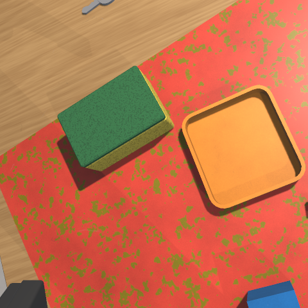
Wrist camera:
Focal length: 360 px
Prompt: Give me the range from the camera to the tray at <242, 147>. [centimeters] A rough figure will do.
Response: 32

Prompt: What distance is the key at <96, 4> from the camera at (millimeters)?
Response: 383

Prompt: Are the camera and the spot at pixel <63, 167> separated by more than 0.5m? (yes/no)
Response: No.

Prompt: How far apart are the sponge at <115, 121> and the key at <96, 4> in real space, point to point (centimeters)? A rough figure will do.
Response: 15

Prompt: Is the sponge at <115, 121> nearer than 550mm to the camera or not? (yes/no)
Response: Yes.

